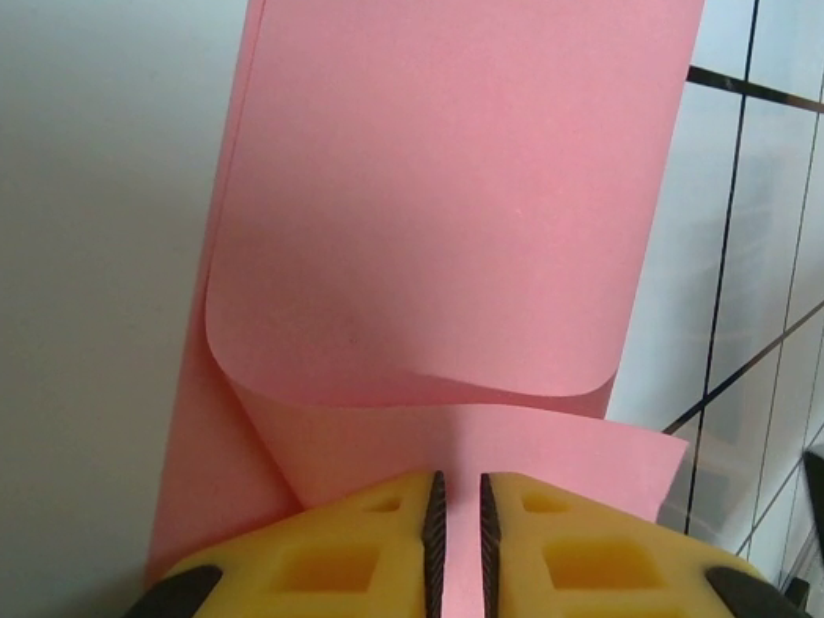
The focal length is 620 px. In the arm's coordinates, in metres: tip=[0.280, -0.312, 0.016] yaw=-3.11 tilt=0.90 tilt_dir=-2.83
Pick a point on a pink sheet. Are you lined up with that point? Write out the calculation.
Pink sheet: at (464, 60)
Where the gripper would land if lowered straight down: (445, 490)
Gap right in the image ≈ 0.009 m
Gap up in the image ≈ 0.065 m
Image right, in the arm's axes = (cos(yaw), sin(yaw)) = (cos(-3.11), sin(-3.11)) = (-1.000, -0.032)
Image up, in the arm's axes = (-sin(yaw), cos(yaw)) = (0.032, -1.000)
Move = gap right × image right + gap up × image up = 0.009 × (-1.000, -0.032) + 0.065 × (0.032, -1.000) = (-0.007, -0.065) m
Goal = tip + move = (0.280, -0.312) + (-0.007, -0.065) = (0.273, -0.377) m
Distance to move = √((-0.007)² + (-0.065)²) = 0.065 m
Lined up (within 0.02 m)? 0.065 ≥ 0.02, so no
